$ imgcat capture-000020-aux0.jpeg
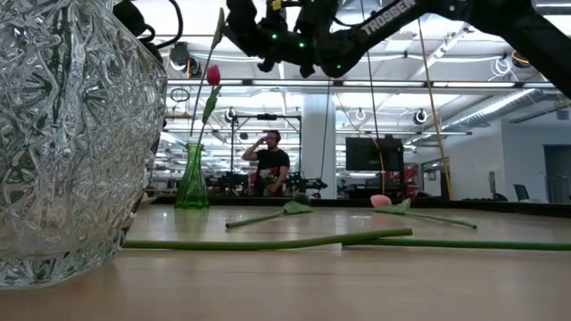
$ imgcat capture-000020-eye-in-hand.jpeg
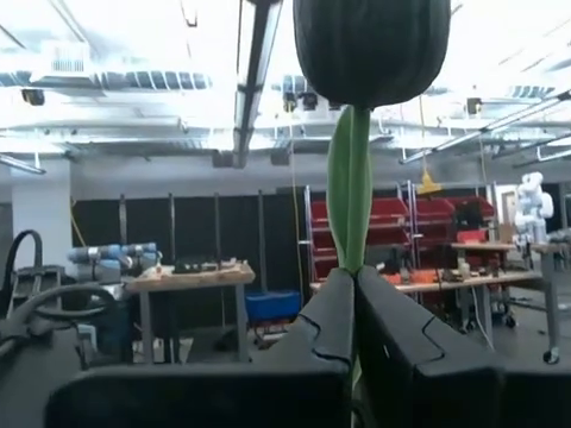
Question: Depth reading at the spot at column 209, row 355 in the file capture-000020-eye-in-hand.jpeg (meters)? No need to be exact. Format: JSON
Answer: {"value_m": 2.8}

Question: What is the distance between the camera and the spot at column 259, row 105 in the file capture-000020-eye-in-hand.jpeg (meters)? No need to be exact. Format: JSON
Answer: {"value_m": 3.4}

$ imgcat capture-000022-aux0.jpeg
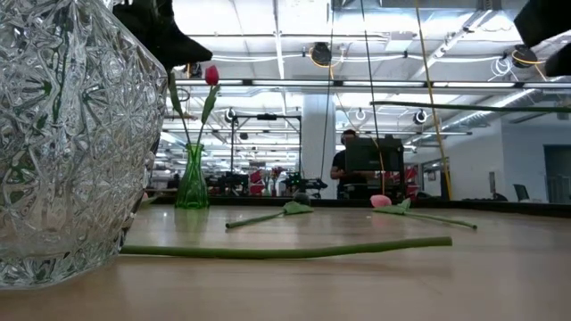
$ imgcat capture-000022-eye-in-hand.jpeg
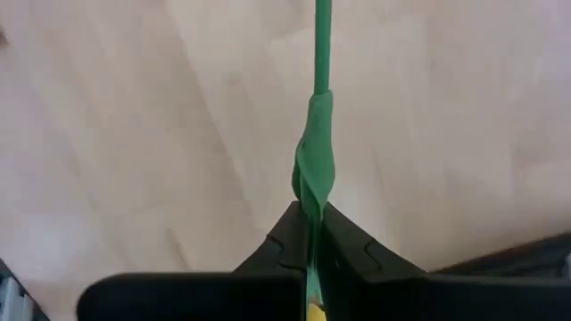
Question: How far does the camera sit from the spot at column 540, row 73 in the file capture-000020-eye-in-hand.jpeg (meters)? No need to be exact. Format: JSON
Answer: {"value_m": 4.1}

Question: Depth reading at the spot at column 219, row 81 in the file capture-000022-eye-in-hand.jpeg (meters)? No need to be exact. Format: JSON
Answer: {"value_m": 0.2}

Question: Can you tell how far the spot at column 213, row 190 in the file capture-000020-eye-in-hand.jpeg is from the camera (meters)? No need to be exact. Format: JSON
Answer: {"value_m": 4.7}

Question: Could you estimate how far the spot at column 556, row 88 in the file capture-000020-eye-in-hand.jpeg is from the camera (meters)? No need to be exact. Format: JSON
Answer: {"value_m": 4.4}

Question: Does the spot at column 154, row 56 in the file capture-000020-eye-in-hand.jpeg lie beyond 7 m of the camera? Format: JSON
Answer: {"value": false}

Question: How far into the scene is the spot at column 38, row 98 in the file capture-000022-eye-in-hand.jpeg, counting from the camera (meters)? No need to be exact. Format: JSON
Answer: {"value_m": 0.2}

